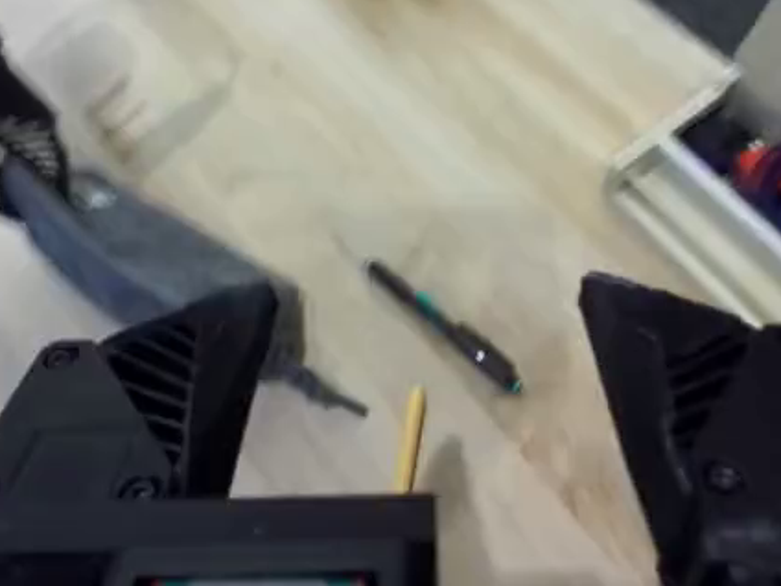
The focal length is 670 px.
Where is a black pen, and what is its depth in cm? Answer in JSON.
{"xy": [472, 345], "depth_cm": 43.5}
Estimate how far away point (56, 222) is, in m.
0.41
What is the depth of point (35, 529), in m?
0.10
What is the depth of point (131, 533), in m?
0.10
